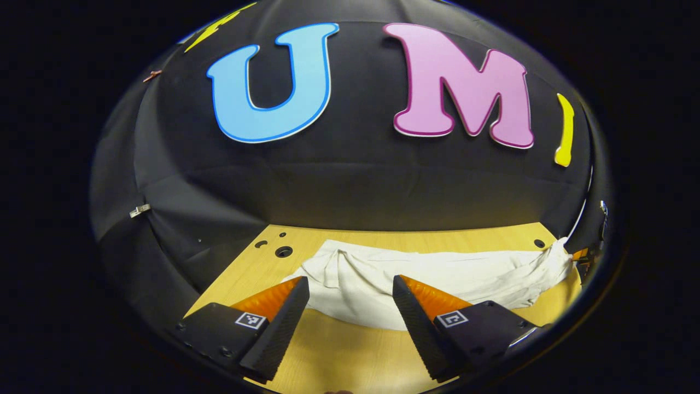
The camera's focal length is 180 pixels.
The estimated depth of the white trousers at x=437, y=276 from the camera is 33.1 centimetres.
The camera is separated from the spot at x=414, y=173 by 35.3 centimetres.
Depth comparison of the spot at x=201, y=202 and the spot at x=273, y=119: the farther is the spot at x=201, y=202.
